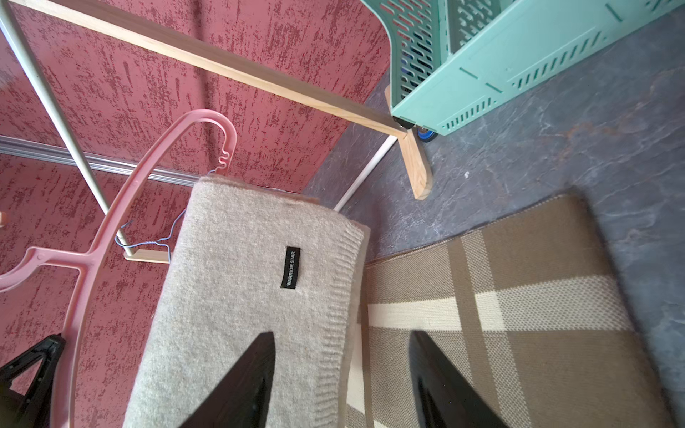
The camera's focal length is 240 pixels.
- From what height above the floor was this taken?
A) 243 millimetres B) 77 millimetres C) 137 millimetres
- A)
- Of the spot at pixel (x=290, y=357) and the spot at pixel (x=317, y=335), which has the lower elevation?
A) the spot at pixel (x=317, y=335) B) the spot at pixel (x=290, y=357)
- A)
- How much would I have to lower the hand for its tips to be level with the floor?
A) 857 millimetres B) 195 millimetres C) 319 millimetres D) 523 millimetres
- B)
